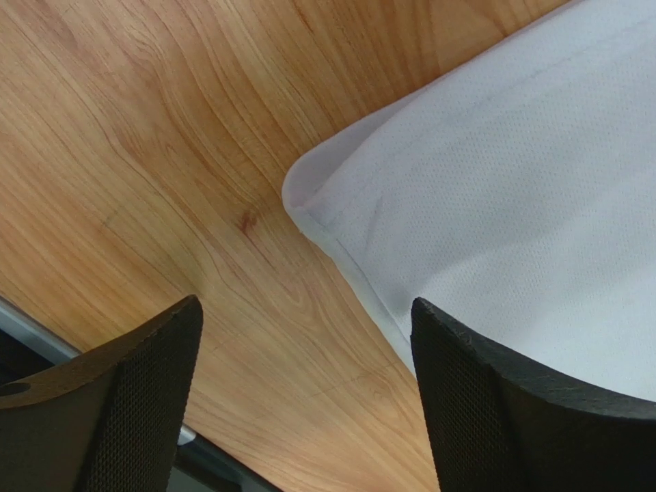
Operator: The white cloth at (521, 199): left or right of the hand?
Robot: right
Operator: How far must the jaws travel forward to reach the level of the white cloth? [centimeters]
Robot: 2.2cm
